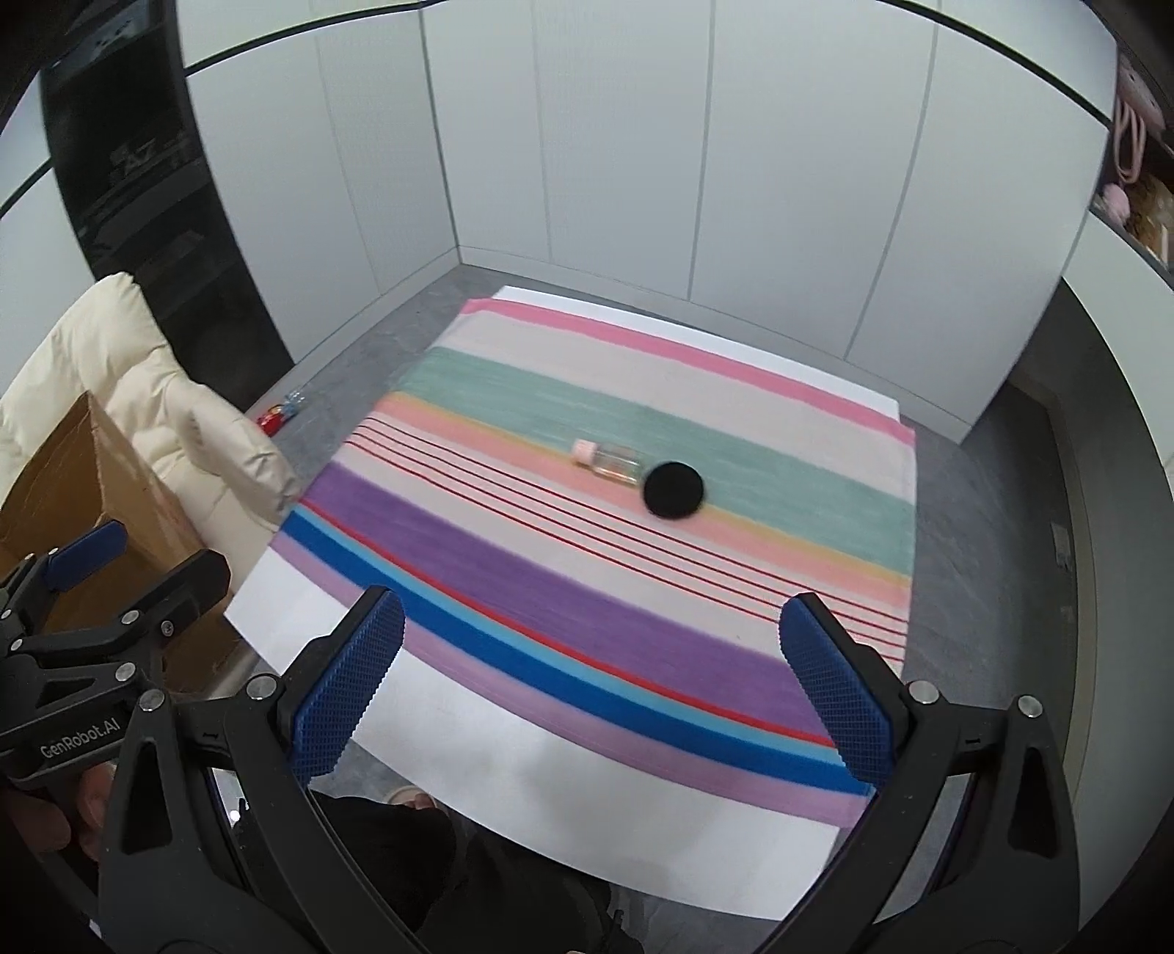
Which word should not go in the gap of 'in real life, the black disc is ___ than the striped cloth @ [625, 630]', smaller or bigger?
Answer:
bigger
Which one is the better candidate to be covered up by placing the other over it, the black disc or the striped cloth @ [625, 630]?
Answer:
the black disc
